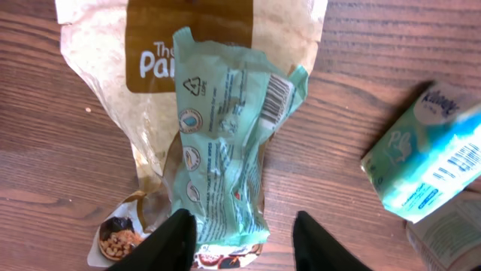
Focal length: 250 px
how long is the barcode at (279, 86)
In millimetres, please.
26 millimetres.
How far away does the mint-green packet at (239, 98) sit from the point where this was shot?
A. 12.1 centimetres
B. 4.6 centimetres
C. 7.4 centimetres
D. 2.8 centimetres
A
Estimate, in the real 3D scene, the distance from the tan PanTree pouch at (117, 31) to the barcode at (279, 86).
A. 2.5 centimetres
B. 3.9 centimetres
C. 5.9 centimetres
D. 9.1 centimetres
D
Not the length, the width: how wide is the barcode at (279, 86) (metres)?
0.012 metres.
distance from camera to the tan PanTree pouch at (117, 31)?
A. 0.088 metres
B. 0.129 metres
B
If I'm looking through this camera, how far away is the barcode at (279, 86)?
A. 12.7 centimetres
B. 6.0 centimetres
A
